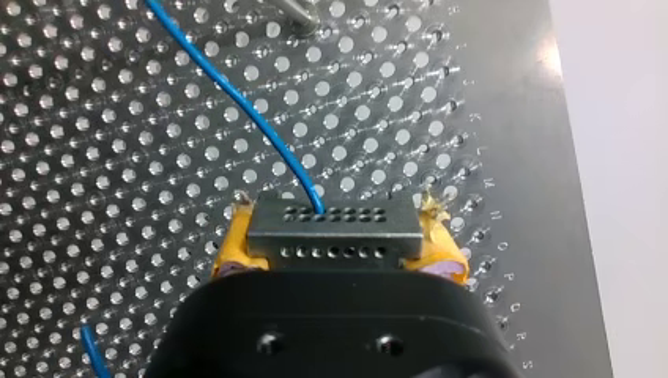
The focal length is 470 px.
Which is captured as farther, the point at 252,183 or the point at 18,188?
the point at 18,188

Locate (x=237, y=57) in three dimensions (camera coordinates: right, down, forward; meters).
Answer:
(-0.059, -0.084, 0.290)

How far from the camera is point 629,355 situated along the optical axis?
0.999 feet

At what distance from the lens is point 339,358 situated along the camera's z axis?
7.2 cm

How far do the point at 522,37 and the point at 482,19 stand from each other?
24 millimetres

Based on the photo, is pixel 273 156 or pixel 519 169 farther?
pixel 273 156

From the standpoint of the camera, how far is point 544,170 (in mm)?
277

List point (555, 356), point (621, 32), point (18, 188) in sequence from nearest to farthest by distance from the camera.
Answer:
1. point (621, 32)
2. point (555, 356)
3. point (18, 188)

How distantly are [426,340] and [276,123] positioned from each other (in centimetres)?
23.5

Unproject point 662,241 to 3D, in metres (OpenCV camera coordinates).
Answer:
(0.203, 0.029, 0.290)

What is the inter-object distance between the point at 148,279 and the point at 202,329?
277 mm

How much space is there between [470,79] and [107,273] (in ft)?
0.901

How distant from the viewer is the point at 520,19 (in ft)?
0.863

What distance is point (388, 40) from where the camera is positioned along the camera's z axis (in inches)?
10.84

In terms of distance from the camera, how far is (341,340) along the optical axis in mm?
75

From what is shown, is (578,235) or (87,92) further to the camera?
(87,92)

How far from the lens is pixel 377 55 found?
0.278 meters

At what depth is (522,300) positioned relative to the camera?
29.5 cm

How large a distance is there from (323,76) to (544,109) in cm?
12.9

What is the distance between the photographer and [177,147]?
1.008 feet

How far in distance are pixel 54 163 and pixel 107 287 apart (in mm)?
93

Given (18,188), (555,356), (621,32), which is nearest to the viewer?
(621,32)

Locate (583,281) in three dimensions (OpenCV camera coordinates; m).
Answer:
(0.152, 0.052, 0.287)
